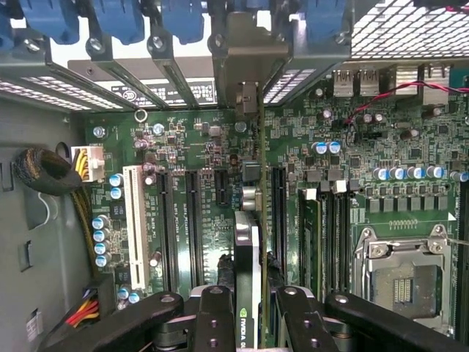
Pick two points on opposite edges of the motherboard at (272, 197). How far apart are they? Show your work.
Physical size ≈ 27.5 cm
Opposite edges: (92, 183), (460, 212)
Size in pixels = √((460 − 92)² + (212 − 183)²) = 369 px
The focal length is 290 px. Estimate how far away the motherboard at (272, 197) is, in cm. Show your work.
Depth = focal length × physical size / size in pixels = 290 × 27.5 / 369 = 21.6 cm
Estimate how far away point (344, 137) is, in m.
0.209
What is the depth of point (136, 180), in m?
0.195
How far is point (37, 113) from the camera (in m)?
0.163
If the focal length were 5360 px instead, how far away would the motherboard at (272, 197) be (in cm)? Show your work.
Depth = focal length × physical size / size in pixels = 5360 × 27.5 / 369 = 399.5 cm
